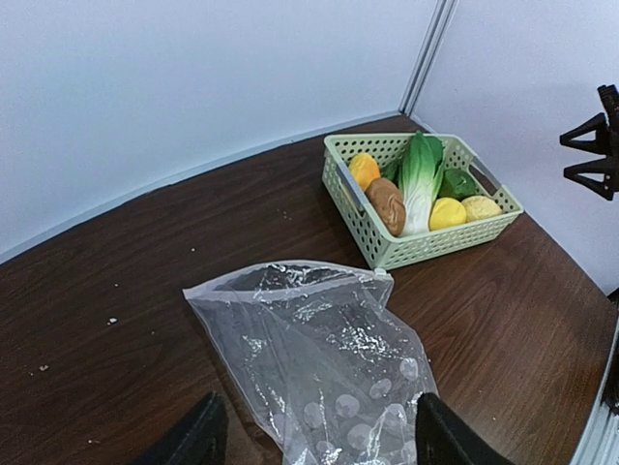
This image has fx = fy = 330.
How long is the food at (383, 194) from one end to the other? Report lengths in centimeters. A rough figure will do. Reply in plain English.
The longest side of the food at (383, 194) is approximately 7 cm.
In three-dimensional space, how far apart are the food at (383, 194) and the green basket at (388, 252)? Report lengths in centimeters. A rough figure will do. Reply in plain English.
The food at (383, 194) and the green basket at (388, 252) sit about 7 cm from each other.
